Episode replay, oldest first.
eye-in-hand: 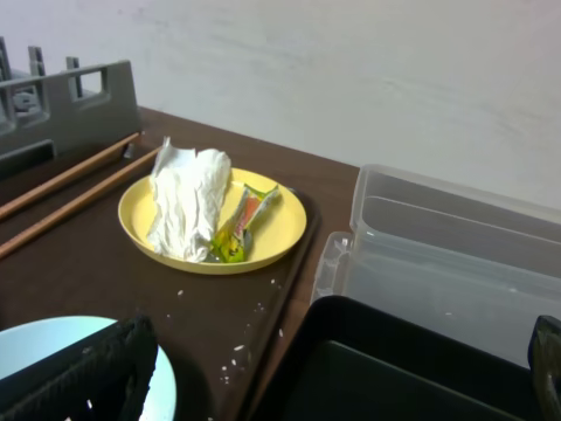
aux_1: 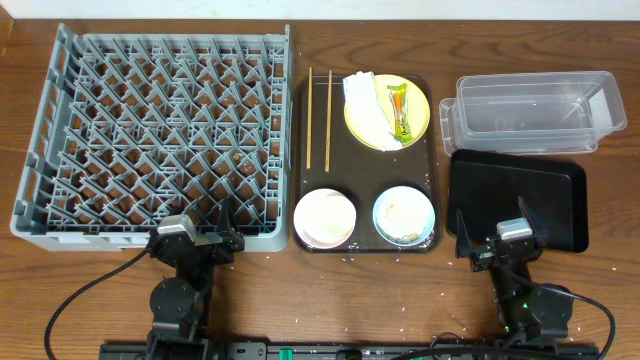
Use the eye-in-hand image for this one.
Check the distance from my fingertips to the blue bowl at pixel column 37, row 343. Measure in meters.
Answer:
The blue bowl at pixel column 37, row 343 is 0.206 metres away.
